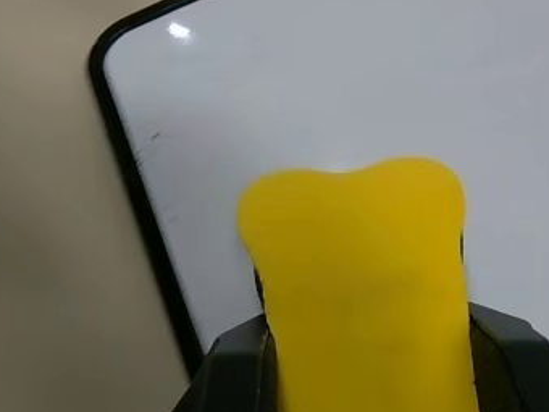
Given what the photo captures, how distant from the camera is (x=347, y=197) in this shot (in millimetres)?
98

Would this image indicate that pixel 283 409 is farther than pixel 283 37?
No

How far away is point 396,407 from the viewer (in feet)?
0.265

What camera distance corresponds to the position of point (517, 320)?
88 millimetres

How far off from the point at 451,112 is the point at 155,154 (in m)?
0.058

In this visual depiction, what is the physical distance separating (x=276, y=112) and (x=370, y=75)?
0.82 inches

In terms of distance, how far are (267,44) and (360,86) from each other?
0.023 metres

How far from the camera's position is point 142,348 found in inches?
4.22

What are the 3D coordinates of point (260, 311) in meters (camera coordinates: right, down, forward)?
(-0.002, 0.018, 0.108)

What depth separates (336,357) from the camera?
85 mm

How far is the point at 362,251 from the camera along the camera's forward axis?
0.305ft

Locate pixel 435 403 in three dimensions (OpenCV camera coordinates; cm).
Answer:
(2.1, 2.6, 8.0)

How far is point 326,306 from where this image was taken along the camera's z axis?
89 mm

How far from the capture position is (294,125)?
128 mm

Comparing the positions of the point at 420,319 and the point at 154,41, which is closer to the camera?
the point at 420,319

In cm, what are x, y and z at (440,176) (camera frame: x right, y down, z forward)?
(2.6, -0.4, 9.9)

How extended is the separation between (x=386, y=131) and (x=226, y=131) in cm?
3.1

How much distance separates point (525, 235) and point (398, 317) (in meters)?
0.039

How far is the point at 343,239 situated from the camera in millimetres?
94

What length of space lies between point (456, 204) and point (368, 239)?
0.049 feet

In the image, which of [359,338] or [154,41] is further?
[154,41]
